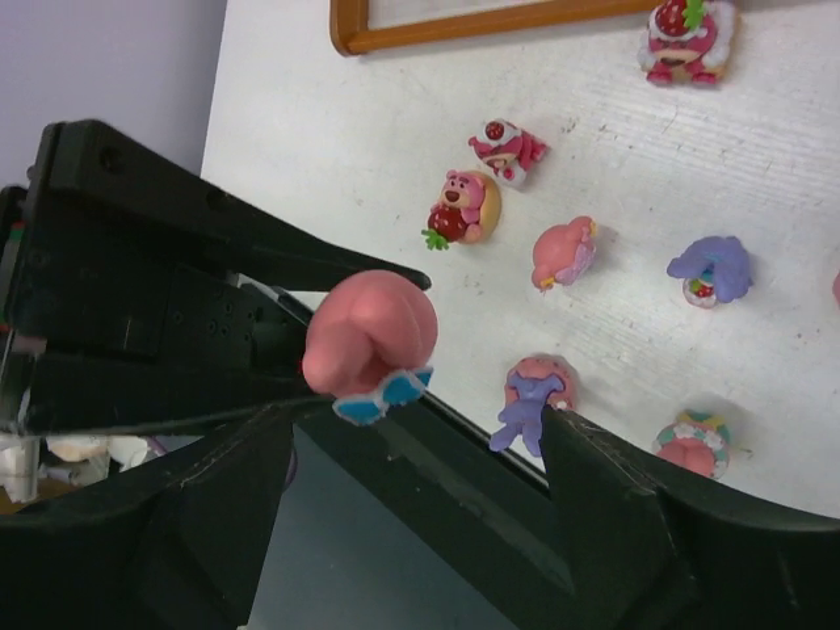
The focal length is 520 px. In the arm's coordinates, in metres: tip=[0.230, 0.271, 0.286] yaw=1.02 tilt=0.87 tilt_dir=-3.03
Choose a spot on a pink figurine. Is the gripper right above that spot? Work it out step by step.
Pink figurine: at (565, 250)
Going straight down, the gripper lands at: (407, 377)
Offset right in the picture ≈ -0.042 m, after correcting for the viewing angle (in raw pixels, the point is right of the landing spot)
Offset up in the picture ≈ 0.017 m
Picture right, in the arm's axes = (cos(yaw), sin(yaw)) = (cos(1.02), sin(1.02)) = (0.523, 0.852)
Picture up, in the arm's axes = (-sin(yaw), cos(yaw)) = (-0.852, 0.523)
Move = offset right × picture right + offset up × picture up = -0.042 × (0.523, 0.852) + 0.017 × (-0.852, 0.523) = (-0.036, -0.027) m
Target = tip + move = (0.230, 0.271) + (-0.036, -0.027) = (0.194, 0.244) m
Distance to move = √((-0.036)² + (-0.027)²) = 0.045 m
Lined up (within 0.02 m)? 0.045 ≥ 0.02, so no
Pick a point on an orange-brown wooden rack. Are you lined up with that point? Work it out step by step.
Orange-brown wooden rack: at (351, 36)
Going straight down, the gripper lands at: (407, 377)
Offset right in the picture ≈ -0.270 m
Offset up in the picture ≈ 0.198 m
Picture right, in the arm's axes = (cos(yaw), sin(yaw)) = (cos(1.02), sin(1.02)) = (0.523, 0.852)
Picture up, in the arm's axes = (-sin(yaw), cos(yaw)) = (-0.852, 0.523)
Move = offset right × picture right + offset up × picture up = -0.270 × (0.523, 0.852) + 0.198 × (-0.852, 0.523) = (-0.310, -0.126) m
Target = tip + move = (0.230, 0.271) + (-0.310, -0.126) = (-0.080, 0.145) m
Distance to move = √((-0.310)² + (-0.126)²) = 0.335 m
Lined up (within 0.02 m)? 0.335 ≥ 0.02, so no
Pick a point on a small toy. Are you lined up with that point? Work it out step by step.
Small toy: at (689, 33)
Going straight down, the gripper lands at: (407, 377)
Offset right in the picture ≈ 0.024 m
Offset up in the picture ≈ 0.142 m
Picture right, in the arm's axes = (cos(yaw), sin(yaw)) = (cos(1.02), sin(1.02)) = (0.523, 0.852)
Picture up, in the arm's axes = (-sin(yaw), cos(yaw)) = (-0.852, 0.523)
Move = offset right × picture right + offset up × picture up = 0.024 × (0.523, 0.852) + 0.142 × (-0.852, 0.523) = (-0.108, 0.095) m
Target = tip + move = (0.230, 0.271) + (-0.108, 0.095) = (0.122, 0.366) m
Distance to move = √((-0.108)² + 0.095²) = 0.144 m
Lined up (within 0.02 m)? 0.144 ≥ 0.02, so no
